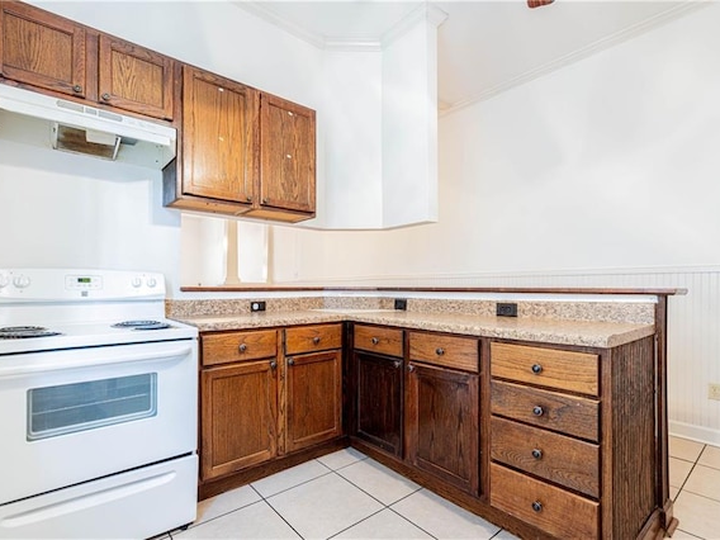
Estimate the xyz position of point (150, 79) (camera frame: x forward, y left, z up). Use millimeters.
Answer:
(1945, 1065, 966)

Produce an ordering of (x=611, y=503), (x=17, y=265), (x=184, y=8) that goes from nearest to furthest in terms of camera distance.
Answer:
(x=611, y=503), (x=17, y=265), (x=184, y=8)

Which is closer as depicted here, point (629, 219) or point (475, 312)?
point (475, 312)

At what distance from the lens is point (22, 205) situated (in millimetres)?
1828

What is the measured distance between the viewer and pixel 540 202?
11.1ft

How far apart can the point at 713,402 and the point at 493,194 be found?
217 centimetres

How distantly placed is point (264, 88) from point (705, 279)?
3.19 metres

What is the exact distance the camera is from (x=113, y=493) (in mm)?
1491

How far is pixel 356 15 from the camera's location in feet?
8.67

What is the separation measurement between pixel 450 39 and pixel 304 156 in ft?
4.60

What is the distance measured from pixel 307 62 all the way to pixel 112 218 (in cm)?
179

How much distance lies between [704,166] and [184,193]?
3.22 metres

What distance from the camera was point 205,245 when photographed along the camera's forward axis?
2.49 m

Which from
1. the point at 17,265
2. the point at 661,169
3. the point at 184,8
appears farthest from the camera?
the point at 661,169

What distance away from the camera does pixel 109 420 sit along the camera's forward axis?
1501 millimetres

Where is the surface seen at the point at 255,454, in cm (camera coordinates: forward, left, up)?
(202, 55, -96)

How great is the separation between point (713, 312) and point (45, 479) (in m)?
3.62

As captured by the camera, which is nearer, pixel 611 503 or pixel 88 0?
pixel 611 503

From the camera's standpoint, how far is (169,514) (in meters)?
1.62

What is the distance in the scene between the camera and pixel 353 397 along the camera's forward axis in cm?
241

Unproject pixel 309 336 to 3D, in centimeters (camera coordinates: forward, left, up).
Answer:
(225, 29, -39)

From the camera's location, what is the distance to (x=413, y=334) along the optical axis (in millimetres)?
2027
